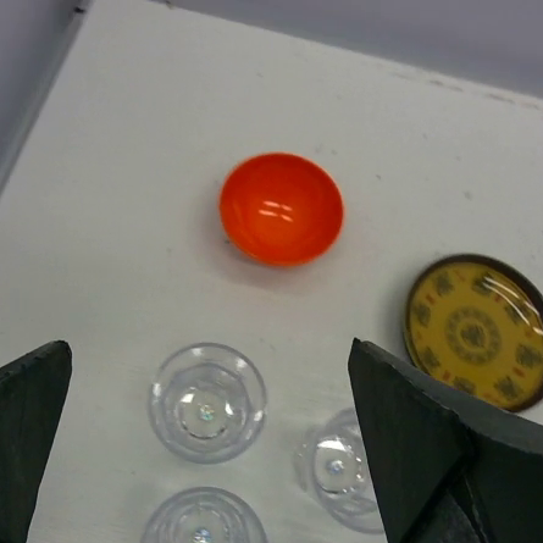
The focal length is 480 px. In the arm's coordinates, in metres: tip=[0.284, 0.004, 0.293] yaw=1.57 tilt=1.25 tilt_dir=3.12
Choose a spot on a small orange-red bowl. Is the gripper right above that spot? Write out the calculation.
Small orange-red bowl: pixel (280, 201)
Where the gripper would land: (198, 454)
Error right in the image ≈ 0.071 m
Error up in the image ≈ 0.225 m
Image right, in the arm's axes = (cos(yaw), sin(yaw)) = (cos(1.57), sin(1.57)) = (0.001, 1.000)
Image up, in the arm's axes = (-sin(yaw), cos(yaw)) = (-1.000, 0.001)
Move = error right × image right + error up × image up = 0.071 × (0.001, 1.000) + 0.225 × (-1.000, 0.001) = (-0.225, 0.071) m
Goal = tip + move = (0.284, 0.004) + (-0.225, 0.071) = (0.059, 0.075) m
Length of the move = √((-0.225)² + 0.071²) = 0.236 m
Lined up (within 0.02 m)? 0.236 ≥ 0.02, so no
